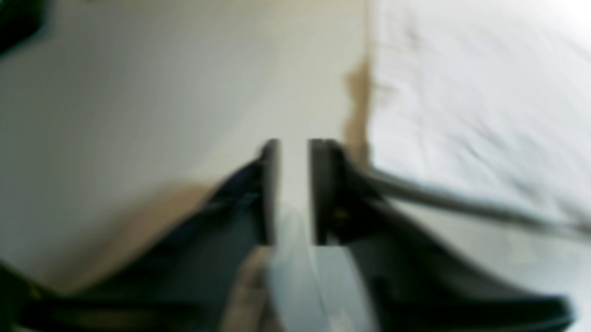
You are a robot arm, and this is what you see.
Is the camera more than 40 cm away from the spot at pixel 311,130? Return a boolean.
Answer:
false
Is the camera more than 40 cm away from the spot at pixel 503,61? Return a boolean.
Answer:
false
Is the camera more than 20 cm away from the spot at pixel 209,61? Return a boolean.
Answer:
true
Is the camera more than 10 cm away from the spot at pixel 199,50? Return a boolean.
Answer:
true
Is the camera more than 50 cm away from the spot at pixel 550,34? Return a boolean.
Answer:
false
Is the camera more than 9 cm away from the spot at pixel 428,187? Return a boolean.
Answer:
true
